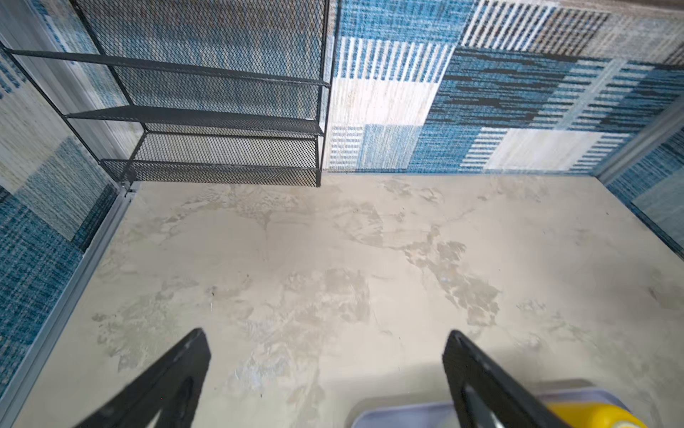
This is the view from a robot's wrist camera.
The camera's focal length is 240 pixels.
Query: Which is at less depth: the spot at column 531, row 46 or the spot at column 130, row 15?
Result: Checking the spot at column 531, row 46 against the spot at column 130, row 15, the one with less depth is the spot at column 130, row 15.
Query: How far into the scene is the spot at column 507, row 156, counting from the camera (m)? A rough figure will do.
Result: The spot at column 507, row 156 appears at a camera distance of 0.60 m.
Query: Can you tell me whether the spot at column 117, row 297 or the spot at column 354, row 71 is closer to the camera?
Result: The spot at column 117, row 297 and the spot at column 354, row 71 differ in depth, and the closer of them is the spot at column 117, row 297.
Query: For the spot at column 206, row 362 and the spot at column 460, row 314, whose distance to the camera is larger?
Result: Comparing the spot at column 206, row 362 with the spot at column 460, row 314, the object at greater depth is the spot at column 460, row 314.
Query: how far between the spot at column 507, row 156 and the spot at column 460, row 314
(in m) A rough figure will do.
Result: The estimated distance from the spot at column 460, row 314 to the spot at column 507, row 156 is 0.43 m.
